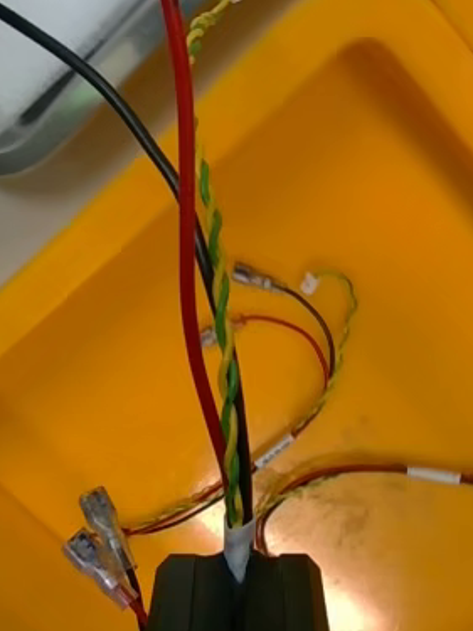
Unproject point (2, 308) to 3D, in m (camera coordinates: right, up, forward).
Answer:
(-0.076, 0.002, 0.216)

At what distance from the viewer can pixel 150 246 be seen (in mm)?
269

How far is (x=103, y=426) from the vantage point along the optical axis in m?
0.313

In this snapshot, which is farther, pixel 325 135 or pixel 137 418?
pixel 137 418

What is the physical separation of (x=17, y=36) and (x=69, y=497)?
217 millimetres

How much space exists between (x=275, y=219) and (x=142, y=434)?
0.402 feet

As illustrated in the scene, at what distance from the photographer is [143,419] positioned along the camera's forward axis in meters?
0.308

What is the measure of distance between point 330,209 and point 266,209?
25 mm

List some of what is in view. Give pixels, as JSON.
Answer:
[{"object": "black cable", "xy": [36, 34]}, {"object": "red cable", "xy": [180, 71]}, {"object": "twisted yellow strand", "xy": [217, 268]}]

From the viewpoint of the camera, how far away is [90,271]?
0.675ft

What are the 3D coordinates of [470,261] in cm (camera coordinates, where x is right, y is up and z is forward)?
(9.0, 2.1, 25.4)

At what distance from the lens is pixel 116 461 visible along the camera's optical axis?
1.057 ft

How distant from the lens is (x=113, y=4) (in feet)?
0.728

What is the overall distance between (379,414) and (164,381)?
0.310 feet

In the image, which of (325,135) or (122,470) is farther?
(122,470)

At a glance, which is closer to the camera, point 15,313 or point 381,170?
point 15,313

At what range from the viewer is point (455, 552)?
319mm

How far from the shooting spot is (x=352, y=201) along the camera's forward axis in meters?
0.249
